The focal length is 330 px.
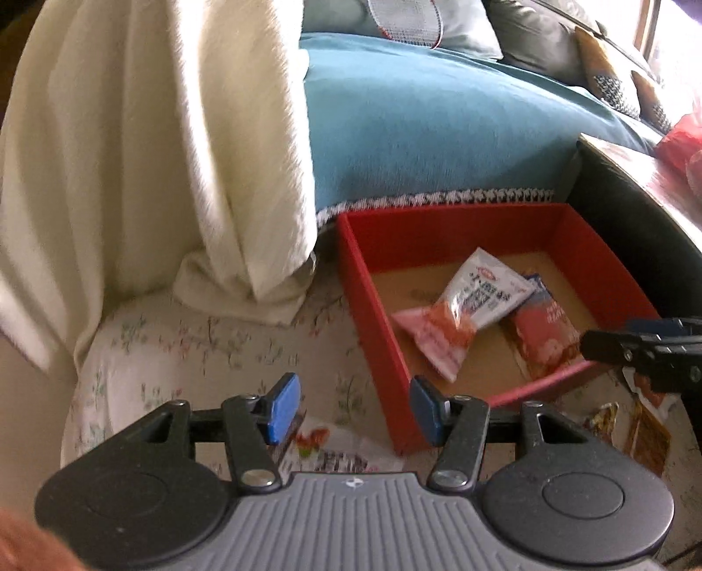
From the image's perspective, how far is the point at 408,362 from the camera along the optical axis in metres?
0.256

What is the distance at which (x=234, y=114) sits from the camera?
17.1 centimetres

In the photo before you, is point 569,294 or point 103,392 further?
point 569,294

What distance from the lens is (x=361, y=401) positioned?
23.6 cm

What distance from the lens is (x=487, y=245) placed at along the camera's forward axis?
1.094 feet

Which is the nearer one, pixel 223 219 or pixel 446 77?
pixel 223 219

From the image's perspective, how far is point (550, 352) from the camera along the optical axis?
9.70 inches

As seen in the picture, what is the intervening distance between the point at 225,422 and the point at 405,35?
0.825 meters

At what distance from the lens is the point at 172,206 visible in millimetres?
221

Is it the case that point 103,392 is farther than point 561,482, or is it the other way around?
point 103,392

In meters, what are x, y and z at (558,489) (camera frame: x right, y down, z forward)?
(0.042, 0.037, 0.049)

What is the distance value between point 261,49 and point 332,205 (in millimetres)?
139

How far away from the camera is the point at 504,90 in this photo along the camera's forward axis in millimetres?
318

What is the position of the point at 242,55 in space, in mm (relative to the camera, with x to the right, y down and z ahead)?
(-66, -149, 146)

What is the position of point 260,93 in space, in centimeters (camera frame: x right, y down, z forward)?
(-5.6, -12.7, 16.2)

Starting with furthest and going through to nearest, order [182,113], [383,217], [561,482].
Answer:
[383,217]
[182,113]
[561,482]

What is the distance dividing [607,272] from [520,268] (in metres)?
0.106

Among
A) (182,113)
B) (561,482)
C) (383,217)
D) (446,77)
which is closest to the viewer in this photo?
(561,482)

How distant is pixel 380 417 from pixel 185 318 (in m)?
0.187

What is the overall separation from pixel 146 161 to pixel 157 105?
0.045 metres

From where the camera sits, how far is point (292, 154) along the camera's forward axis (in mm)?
181

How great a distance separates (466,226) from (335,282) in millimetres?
141

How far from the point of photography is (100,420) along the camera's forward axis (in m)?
0.195
